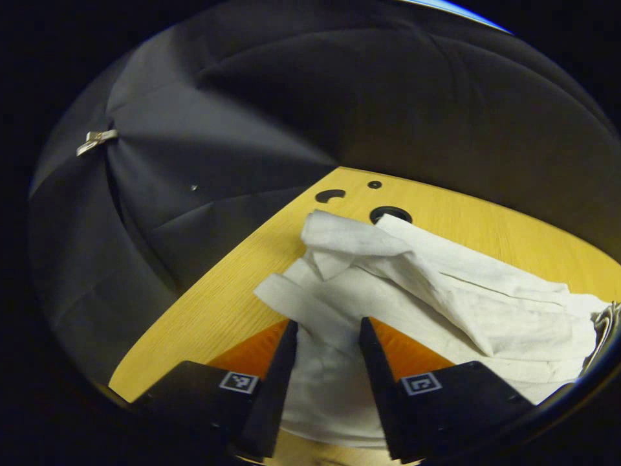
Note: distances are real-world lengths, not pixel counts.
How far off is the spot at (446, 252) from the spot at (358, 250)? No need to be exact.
Roughly 100 mm.

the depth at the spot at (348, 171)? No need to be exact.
Roughly 327 mm.

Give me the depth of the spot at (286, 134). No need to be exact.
Roughly 303 mm.

